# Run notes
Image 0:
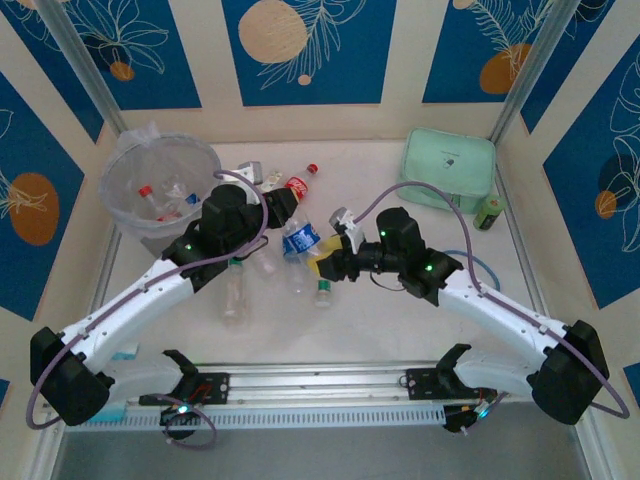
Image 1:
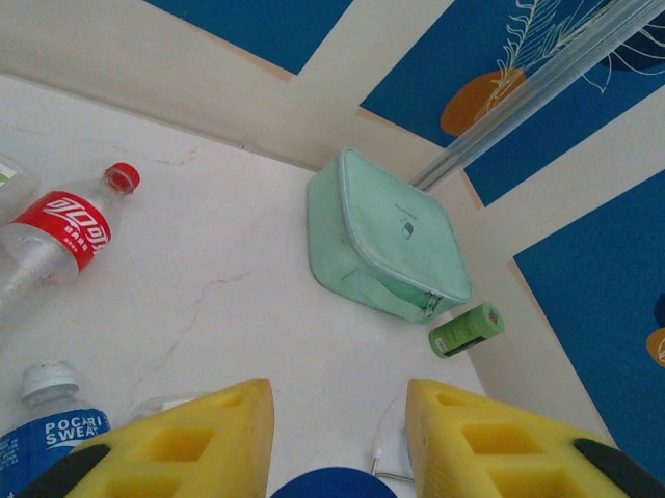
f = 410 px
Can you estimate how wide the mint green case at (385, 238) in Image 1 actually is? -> 0.29 m
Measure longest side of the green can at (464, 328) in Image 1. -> 0.12 m
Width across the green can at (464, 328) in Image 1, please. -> 0.05 m
